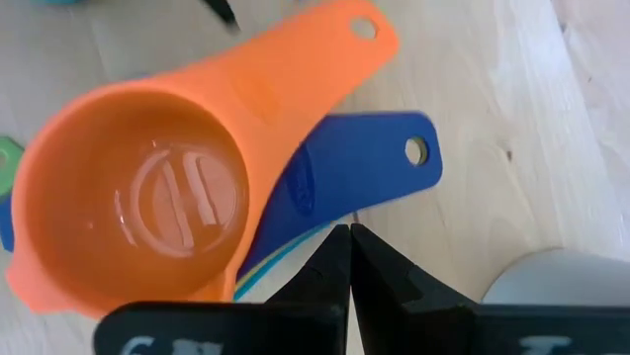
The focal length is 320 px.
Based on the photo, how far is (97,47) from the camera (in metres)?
0.17

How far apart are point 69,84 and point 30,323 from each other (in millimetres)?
121

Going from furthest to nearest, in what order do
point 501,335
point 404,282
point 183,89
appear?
1. point 183,89
2. point 404,282
3. point 501,335

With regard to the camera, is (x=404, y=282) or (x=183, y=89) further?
(x=183, y=89)

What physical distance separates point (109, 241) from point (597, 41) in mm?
269

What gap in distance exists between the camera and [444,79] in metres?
0.17

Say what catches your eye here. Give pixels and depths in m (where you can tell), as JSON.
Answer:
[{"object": "dark blue handle", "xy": [353, 177]}, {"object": "orange cup", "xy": [135, 207], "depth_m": 0.131}]

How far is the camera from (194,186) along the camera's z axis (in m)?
0.14

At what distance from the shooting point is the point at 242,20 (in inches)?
6.76

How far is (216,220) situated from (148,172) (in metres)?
0.03

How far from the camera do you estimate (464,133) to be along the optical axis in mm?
174

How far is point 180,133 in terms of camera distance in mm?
128

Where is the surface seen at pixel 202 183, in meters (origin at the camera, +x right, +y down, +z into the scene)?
(-0.049, 0.003, 0.140)

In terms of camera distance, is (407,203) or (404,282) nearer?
(404,282)

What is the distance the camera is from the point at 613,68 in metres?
0.18

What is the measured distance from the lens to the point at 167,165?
13.6 cm

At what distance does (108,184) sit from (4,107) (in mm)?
95

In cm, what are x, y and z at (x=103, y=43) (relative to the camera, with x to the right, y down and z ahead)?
(-11.0, -7.0, 16.7)
